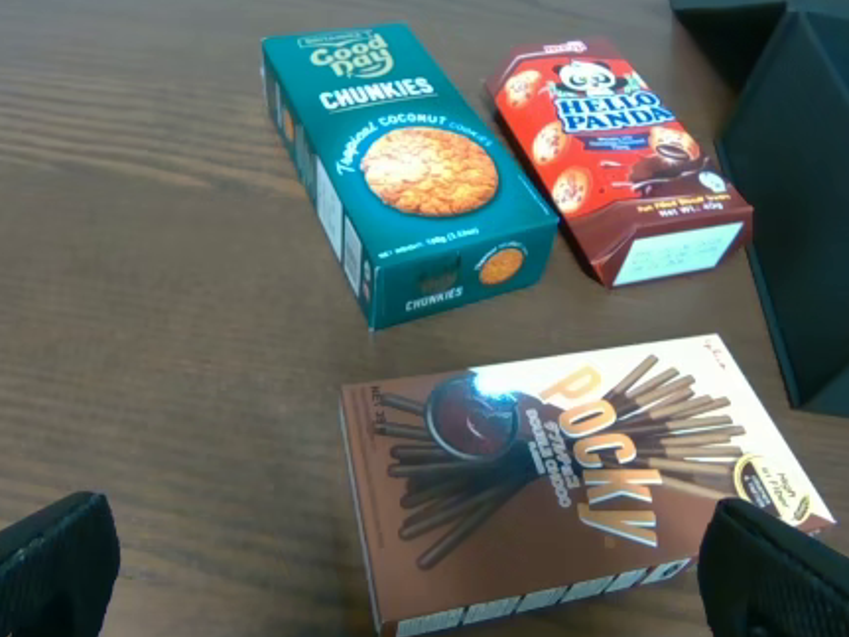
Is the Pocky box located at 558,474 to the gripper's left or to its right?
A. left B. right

B

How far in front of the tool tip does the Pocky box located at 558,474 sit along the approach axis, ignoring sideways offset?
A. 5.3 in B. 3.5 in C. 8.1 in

B

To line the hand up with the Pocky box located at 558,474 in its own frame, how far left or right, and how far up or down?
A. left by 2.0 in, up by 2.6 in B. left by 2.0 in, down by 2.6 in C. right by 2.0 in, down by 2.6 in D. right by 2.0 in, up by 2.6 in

C

